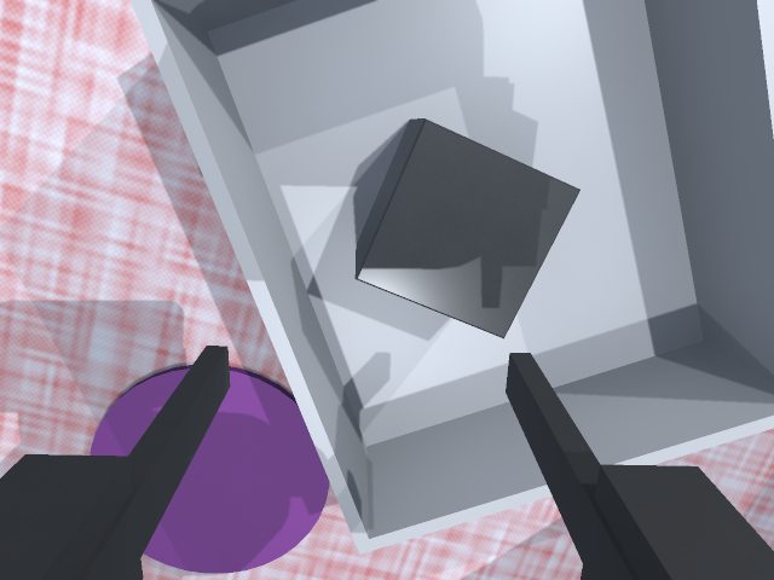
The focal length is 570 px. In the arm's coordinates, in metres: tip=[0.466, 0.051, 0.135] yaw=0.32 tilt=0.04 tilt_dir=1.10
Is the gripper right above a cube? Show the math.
Cube: at (460, 227)
Going straight down, the gripper lands at: (365, 282)
Offset right in the picture ≈ 0.027 m
Offset up in the picture ≈ 0.030 m
Picture right, in the arm's axes = (cos(yaw), sin(yaw)) = (cos(0.32), sin(0.32)) = (0.949, 0.315)
Picture up, in the arm's axes = (-sin(yaw), cos(yaw)) = (-0.315, 0.949)
Move = offset right × picture right + offset up × picture up = 0.027 × (0.949, 0.315) + 0.030 × (-0.315, 0.949) = (0.016, 0.037) m
Target = tip + move = (0.466, 0.051) + (0.016, 0.037) = (0.482, 0.088) m
Distance to move = √(0.016² + 0.037²) = 0.040 m
Lined up (within 0.02 m)? 0.040 ≥ 0.02, so no
